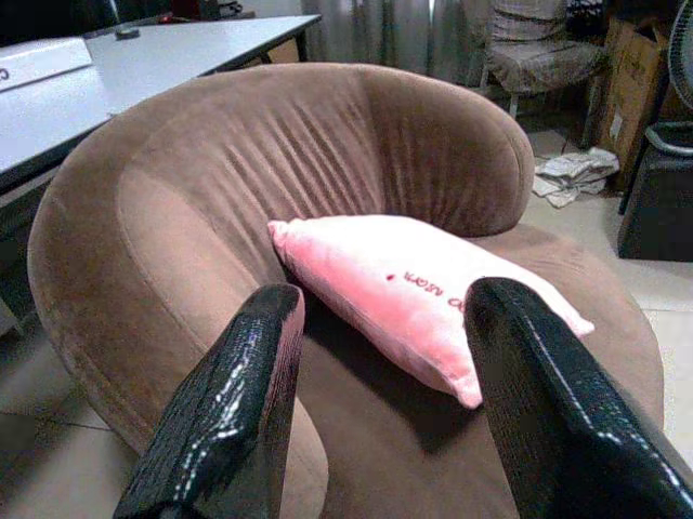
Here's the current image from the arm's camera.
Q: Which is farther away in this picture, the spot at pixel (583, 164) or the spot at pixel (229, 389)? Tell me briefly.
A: The spot at pixel (583, 164).
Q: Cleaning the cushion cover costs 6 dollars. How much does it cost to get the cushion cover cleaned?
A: Cleaning the cushion cover costs 6 dollars.
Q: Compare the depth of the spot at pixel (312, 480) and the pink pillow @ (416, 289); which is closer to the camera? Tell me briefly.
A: The spot at pixel (312, 480), by the look of it.
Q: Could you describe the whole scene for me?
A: A plush brown armchair with a pink pillow on it fills most of the view, with two black gripper fingers in front. A white-topped table is on the left, and a covered chair, cardboard boxes and a fan are in the background. The floor is tiled, and a crumpled pale cloth lies on it.
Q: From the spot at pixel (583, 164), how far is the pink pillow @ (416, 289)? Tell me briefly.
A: 137.4 cm or so.
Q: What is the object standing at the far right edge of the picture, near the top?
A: A fan
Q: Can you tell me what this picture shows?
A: A gripper with two dark, shiny fingers is reaching toward a pink pillow on a rounded brown armchair.
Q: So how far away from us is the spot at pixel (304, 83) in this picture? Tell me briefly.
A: Maybe 75.5 cm.
